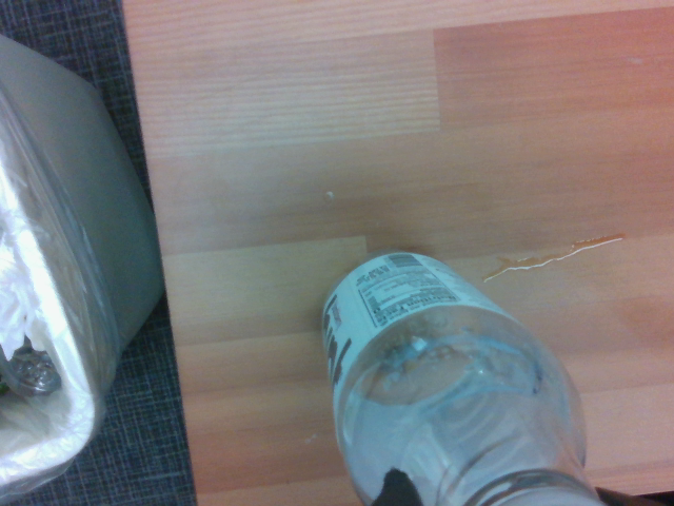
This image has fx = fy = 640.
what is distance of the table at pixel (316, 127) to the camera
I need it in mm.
The table at pixel (316, 127) has a depth from the camera of 286 mm.

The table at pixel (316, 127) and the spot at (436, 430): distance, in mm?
The table at pixel (316, 127) and the spot at (436, 430) sit about 178 mm from each other.

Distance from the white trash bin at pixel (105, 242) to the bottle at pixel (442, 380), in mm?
The actual distance between the bottle at pixel (442, 380) and the white trash bin at pixel (105, 242) is close to 420 mm.

